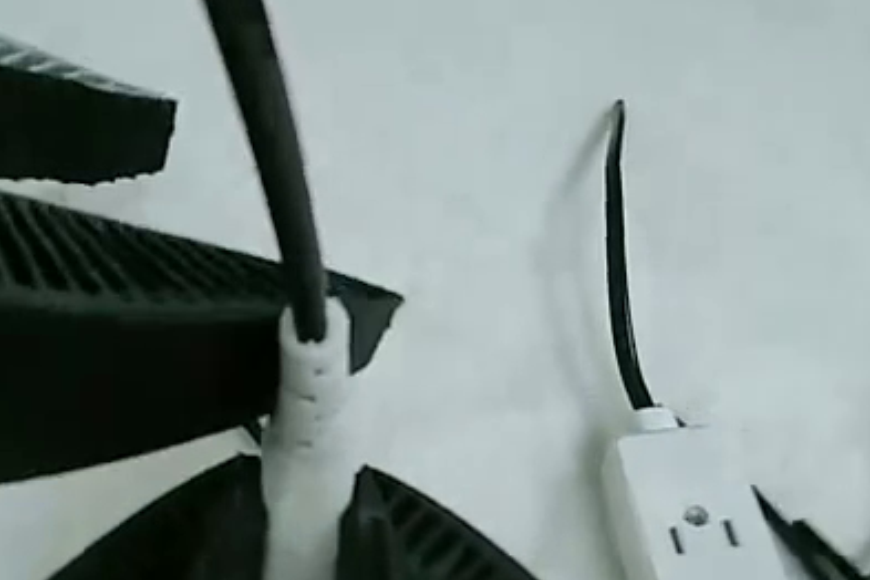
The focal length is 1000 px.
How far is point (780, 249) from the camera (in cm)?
29.7
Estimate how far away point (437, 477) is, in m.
0.262
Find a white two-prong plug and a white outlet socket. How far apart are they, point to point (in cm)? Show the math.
White two-prong plug: pixel (295, 574), depth: about 12.7 cm
White outlet socket: pixel (698, 532), depth: about 23.1 cm
Gap across the image: about 9.1 cm
Depth gap = 23.1 - 12.7 = 10.4 cm
Distance = sqrt(gap across the image^2 + depth gap^2) = sqrt(9.1^2 + 10.4^2) = 13.8 cm
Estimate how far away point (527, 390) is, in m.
0.275
